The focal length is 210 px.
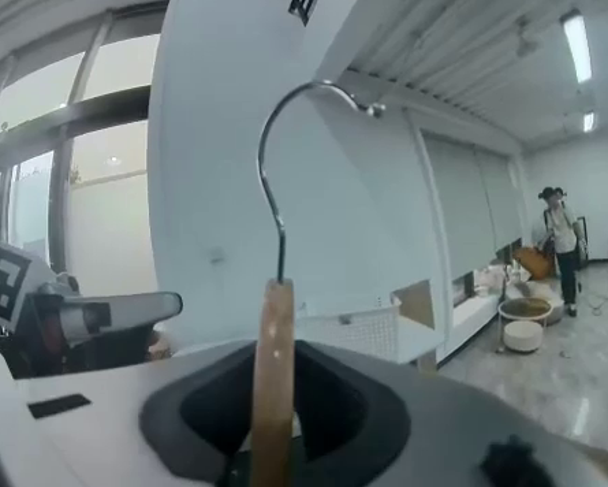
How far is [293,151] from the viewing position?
54.00 inches

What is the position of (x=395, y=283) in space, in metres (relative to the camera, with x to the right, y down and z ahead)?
(0.745, 0.328, 1.613)

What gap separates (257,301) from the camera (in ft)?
4.018

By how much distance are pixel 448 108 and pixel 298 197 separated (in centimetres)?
237.8

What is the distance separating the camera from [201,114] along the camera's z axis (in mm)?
1162

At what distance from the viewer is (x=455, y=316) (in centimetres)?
209.8

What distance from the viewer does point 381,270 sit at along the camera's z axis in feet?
5.148

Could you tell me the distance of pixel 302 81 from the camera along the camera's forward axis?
1.438 meters

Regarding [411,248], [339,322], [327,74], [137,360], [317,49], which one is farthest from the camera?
[411,248]

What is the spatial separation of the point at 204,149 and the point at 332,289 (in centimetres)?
126.9

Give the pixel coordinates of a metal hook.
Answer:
(263, 142)

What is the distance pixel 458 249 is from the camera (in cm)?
226.0

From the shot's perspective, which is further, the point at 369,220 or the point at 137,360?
the point at 369,220

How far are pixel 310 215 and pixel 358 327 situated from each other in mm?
876

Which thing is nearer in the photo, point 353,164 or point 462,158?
point 353,164

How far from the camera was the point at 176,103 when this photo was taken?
110.0cm

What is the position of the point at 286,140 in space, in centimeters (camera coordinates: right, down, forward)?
(-11.6, -73.3, 136.0)

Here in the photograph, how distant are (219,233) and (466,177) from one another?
329.1 cm
